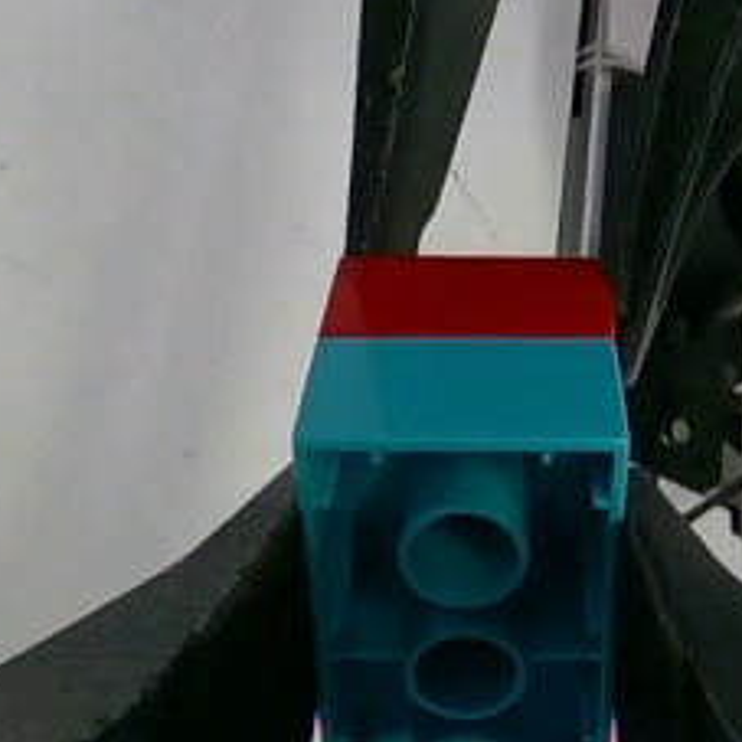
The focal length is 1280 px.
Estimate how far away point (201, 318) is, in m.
0.426
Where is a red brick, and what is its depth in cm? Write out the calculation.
Position in the image: (465, 305)
Edge pixels: (331, 297), (612, 297)
Size in pixels = 612 - 331 = 281 px
Actual size ~ 3.0 cm
Depth = focal length * actual size / size in pixels = 1280 * 3.0 / 281 = 13.7 cm
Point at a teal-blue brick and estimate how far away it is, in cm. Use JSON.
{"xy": [462, 658], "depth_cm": 12.9}
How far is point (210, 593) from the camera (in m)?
0.101
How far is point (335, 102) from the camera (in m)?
0.498
